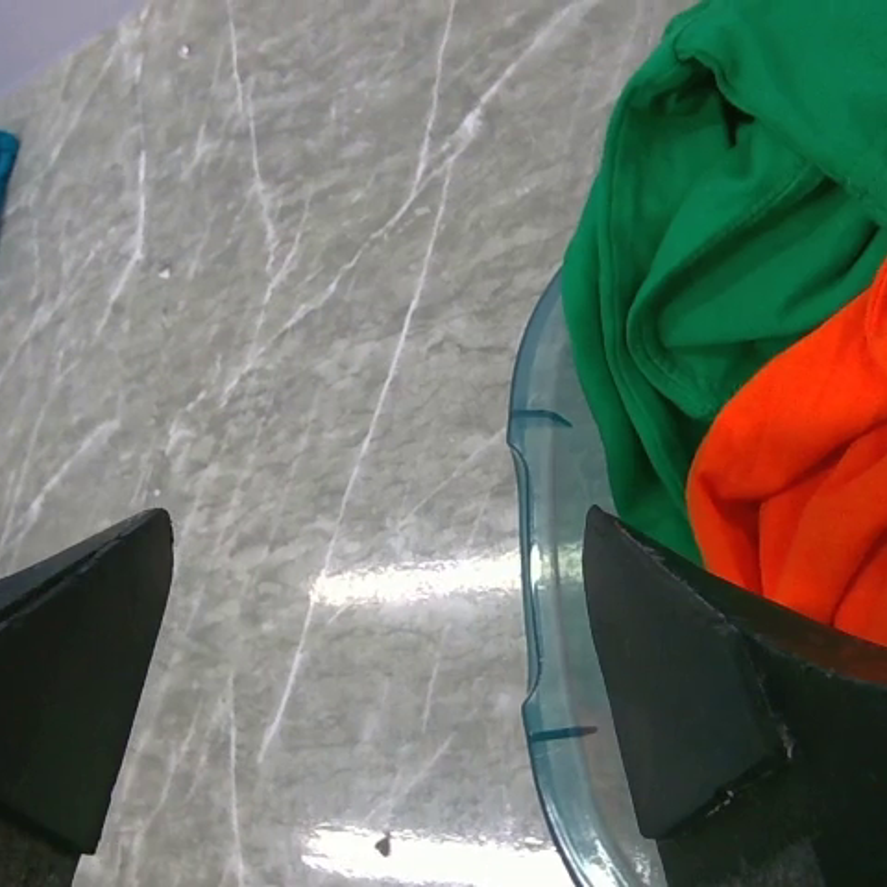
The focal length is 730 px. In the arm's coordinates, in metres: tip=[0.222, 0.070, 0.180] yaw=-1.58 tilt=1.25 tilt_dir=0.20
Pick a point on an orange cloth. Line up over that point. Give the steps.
Orange cloth: pixel (834, 472)
Where the gripper would land: (544, 580)
Offset right in the image: about 0.083 m
Offset up in the image: about 0.026 m
Image right, in the arm's axes = (cos(yaw), sin(yaw)) = (cos(-1.58), sin(-1.58)) = (-0.009, -1.000)
Image up, in the arm's axes = (-sin(yaw), cos(yaw)) = (1.000, -0.009)
Move = offset right * image right + offset up * image up = 0.083 * (-0.009, -1.000) + 0.026 * (1.000, -0.009) = (0.025, -0.083) m
Target = tip + move = (0.222, 0.070) + (0.025, -0.083) = (0.247, -0.013) m
Length of the move = sqrt(0.025^2 + (-0.083)^2) = 0.087 m
Lined up already (within 0.02 m)? 0.087 >= 0.02, so no
